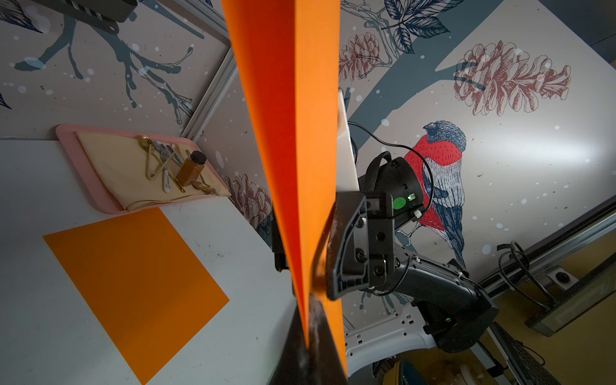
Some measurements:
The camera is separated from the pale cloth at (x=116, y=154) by 57 centimetres.
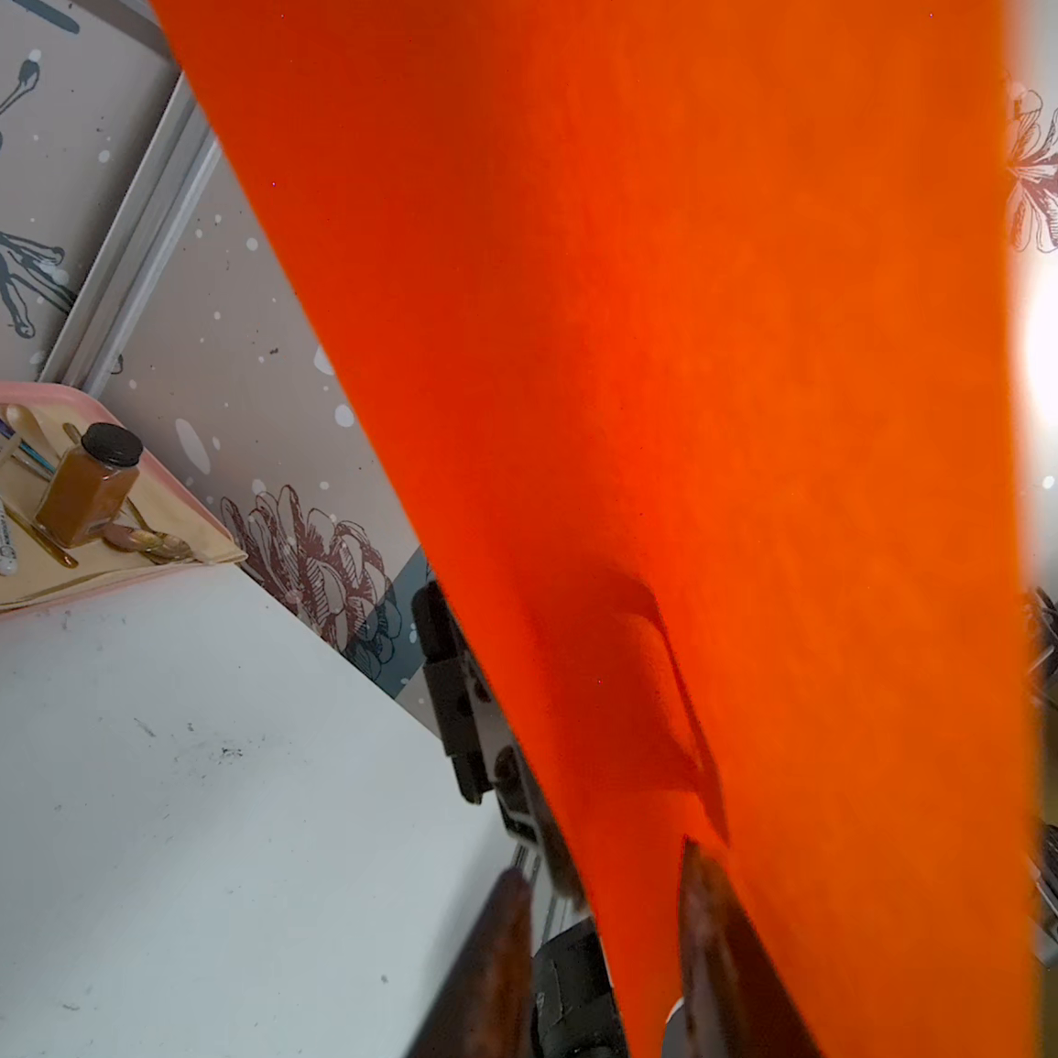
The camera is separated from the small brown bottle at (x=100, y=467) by 54 centimetres.
